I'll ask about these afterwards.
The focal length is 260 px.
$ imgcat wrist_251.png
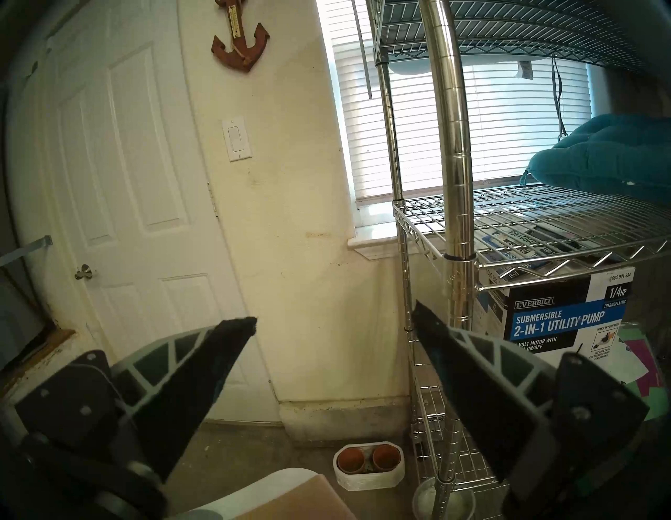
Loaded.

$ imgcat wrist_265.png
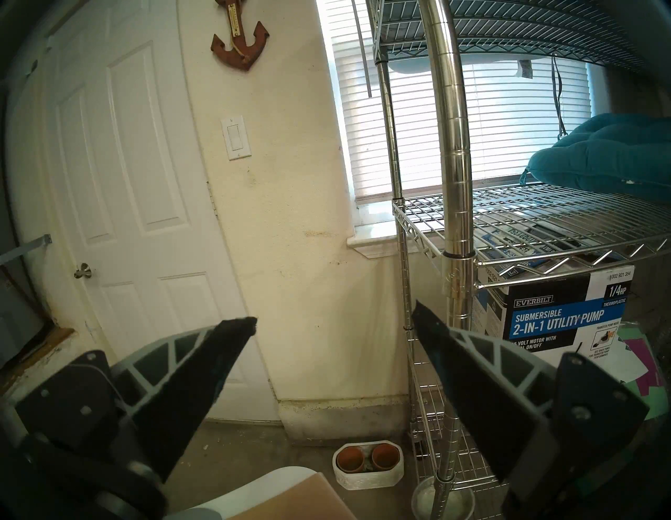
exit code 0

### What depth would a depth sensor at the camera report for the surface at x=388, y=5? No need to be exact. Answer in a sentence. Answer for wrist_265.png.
Its depth is about 33 cm.

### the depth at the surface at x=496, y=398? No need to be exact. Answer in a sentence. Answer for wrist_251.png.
I'd say 6 cm.

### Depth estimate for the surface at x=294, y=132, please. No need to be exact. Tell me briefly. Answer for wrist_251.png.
Looks like 67 cm.

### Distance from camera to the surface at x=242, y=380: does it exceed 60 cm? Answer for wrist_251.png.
yes

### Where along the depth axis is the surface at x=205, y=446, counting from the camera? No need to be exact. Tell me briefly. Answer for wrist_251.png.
103 cm from the camera.

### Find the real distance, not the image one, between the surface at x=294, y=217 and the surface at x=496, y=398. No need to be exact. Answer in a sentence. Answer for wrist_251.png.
I'd say 72 cm.

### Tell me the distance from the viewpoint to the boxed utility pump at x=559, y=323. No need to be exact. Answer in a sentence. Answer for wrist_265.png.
The depth is 28 cm.

